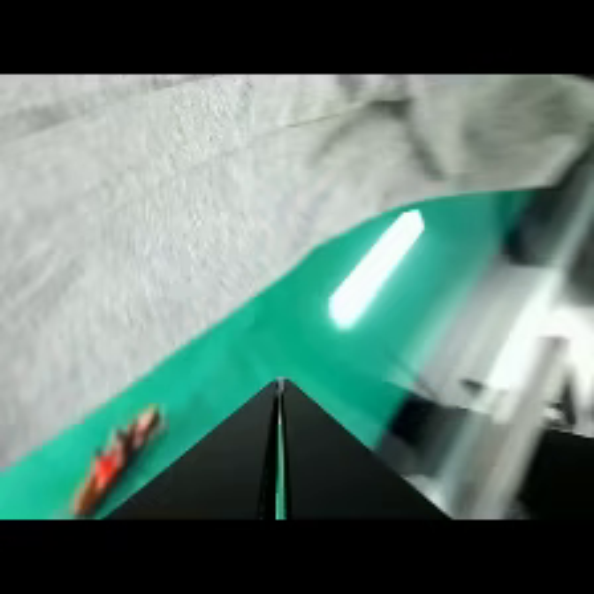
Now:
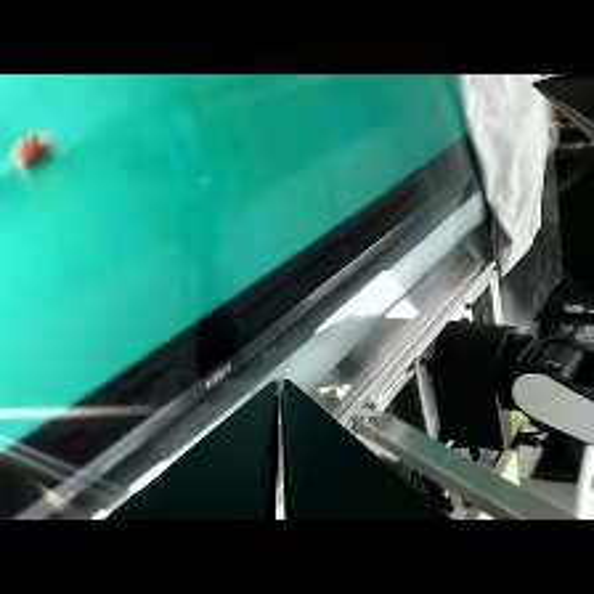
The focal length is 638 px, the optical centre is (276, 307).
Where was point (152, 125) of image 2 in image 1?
[223, 390]
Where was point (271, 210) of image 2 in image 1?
[347, 404]
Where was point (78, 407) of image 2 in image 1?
out of view
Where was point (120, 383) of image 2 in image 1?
out of view
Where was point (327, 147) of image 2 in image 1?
[399, 305]
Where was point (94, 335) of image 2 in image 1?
out of view
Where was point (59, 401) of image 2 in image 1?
out of view
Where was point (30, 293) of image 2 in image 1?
out of view
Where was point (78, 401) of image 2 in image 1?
out of view
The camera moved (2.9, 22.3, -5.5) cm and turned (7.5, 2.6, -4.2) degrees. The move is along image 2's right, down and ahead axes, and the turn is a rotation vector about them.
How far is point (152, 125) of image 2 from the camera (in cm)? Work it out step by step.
Match in image 1: (223, 390)
Lens distortion: small
Without the rotation = (223, 390) rotated by (-7.5, -2.6, 4.2) degrees = (183, 472)
Parallax in y = 472 - 125 = 347 px
Pixels from centre = 472 - 307 = 165 px
Depth = (focal length * move down - pixels from centre * move ahead) / parallax = (638 * 22.3 - 165 * (-5.5)) / 347 = (14227.4 - (-907.5)) / 347 = 15134.9 / 347 = 43.6 cm
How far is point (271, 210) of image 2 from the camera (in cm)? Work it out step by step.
Match in image 1: (347, 404)
Lens distortion: small
Without the rotation = (347, 404) rotated by (-7.5, -2.6, 4.2) degrees = (309, 495)
Parallax in y = 495 - 210 = 285 px
Pixels from centre = 495 - 307 = 188 px
Depth = (focal length * move down - pixels from centre * move ahead) / parallax = (638 * 22.3 - 188 * (-5.5)) / 285 = (14227.4 - (-1034)) / 285 = 15261.4 / 285 = 53.5 cm
